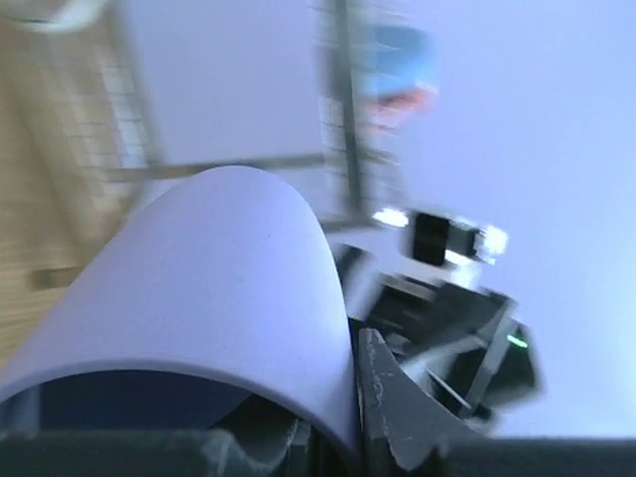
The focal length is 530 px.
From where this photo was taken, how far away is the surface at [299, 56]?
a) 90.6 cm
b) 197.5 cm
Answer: a
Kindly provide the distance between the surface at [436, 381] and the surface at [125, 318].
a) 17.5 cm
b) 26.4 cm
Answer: b
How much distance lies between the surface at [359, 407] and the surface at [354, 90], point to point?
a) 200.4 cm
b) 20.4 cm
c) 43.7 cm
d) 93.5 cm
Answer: c
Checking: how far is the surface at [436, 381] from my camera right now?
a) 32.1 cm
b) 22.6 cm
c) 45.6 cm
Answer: a
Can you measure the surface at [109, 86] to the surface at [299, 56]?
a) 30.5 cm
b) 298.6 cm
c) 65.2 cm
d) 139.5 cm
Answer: a
